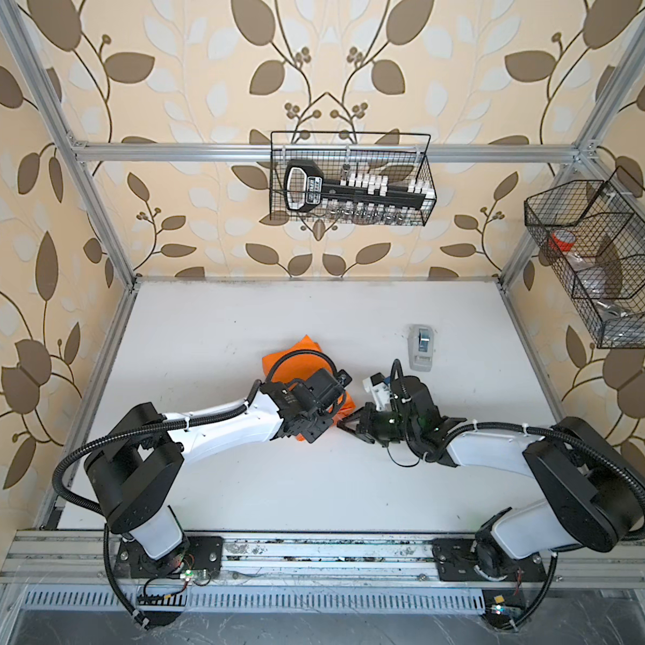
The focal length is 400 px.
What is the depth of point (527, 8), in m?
0.733
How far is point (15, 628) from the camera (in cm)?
69.8
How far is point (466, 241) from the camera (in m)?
1.149
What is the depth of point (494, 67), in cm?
80.5
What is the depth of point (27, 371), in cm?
81.8
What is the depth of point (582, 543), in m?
0.464
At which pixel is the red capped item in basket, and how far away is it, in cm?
(562, 237), 88.6 cm
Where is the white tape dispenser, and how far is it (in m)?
(421, 337), 1.023 m
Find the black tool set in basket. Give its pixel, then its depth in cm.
(305, 189), 86.1 cm
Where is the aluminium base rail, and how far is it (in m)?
(51, 572), 0.742 m
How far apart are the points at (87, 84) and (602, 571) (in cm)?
141.5
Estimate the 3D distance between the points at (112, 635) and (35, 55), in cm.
110.7
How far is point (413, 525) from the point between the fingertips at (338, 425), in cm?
24.4
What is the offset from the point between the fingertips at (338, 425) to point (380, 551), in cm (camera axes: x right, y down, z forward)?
6.7, 21.3, -11.5
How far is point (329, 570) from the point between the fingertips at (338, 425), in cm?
27.4
